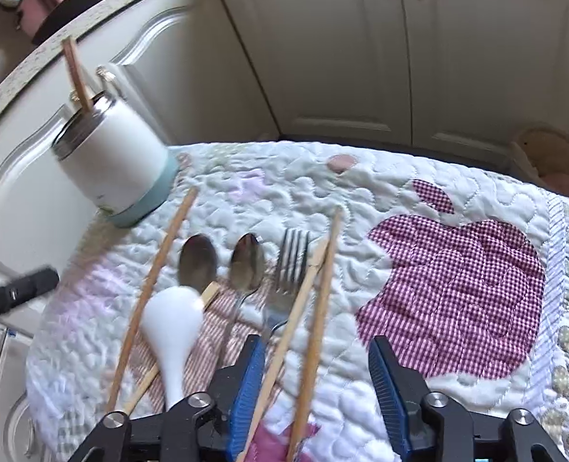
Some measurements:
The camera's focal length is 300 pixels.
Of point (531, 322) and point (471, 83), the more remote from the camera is point (471, 83).
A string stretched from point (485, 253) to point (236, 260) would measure 17 centimetres.
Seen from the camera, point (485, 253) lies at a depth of 16 centimetres.
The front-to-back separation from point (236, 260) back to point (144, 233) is 7 centimetres.
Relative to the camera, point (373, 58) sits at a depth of 64 centimetres.
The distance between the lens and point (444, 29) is 47 centimetres.
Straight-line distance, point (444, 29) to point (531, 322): 65 centimetres.
